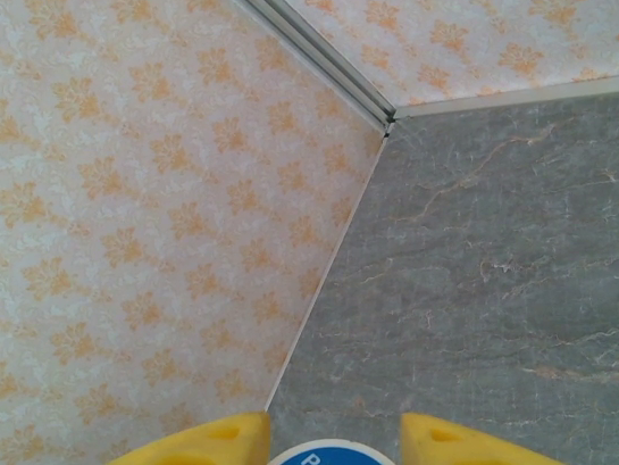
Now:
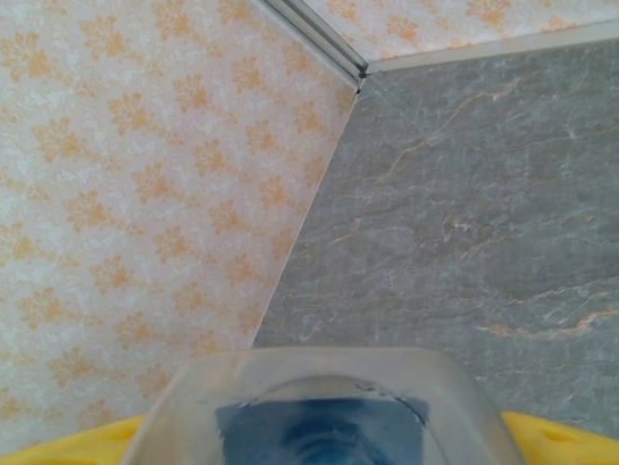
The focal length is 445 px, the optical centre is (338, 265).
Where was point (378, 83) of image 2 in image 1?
[408, 128]
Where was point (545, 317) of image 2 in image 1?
[597, 360]
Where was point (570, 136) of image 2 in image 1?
[611, 180]
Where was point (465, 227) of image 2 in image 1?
[505, 268]
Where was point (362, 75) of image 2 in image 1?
[390, 120]
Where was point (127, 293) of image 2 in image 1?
[157, 330]
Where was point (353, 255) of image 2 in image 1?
[387, 294]
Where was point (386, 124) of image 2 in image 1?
[417, 166]
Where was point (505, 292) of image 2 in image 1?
[552, 334]
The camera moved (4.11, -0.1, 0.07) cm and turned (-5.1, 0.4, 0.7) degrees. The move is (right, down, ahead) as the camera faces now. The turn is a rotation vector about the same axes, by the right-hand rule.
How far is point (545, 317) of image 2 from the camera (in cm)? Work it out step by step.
Same point in image 1: (597, 360)
Lens distortion: small
Without the rotation = (597, 360) rotated by (5.1, -0.4, -0.7) degrees = (590, 316)
Disparity in x = 590 − 545 = 45 px
Pixels from centre = 590 − 338 = 252 px
Depth = (focal length × move right − pixels from centre × move ahead) ÷ disparity = (445 × 4.11 − 252 × 0.07) ÷ 45 = (1828.95 − 17.64) ÷ 45 = 1811.31 ÷ 45 = 40.3 cm
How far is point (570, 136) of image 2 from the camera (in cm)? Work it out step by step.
Same point in image 1: (611, 180)
Lens distortion: small
Without the rotation = (611, 180) rotated by (5.1, -0.4, -0.7) degrees = (611, 135)
Disparity in x = 611 − 570 = 41 px
Pixels from centre = 611 − 338 = 273 px
Depth = (focal length × move right − pixels from centre × move ahead) ÷ disparity = (445 × 4.11 − 273 × 0.07) ÷ 41 = (1828.95 − 19.11) ÷ 41 = 1809.84 ÷ 41 = 44.1 cm
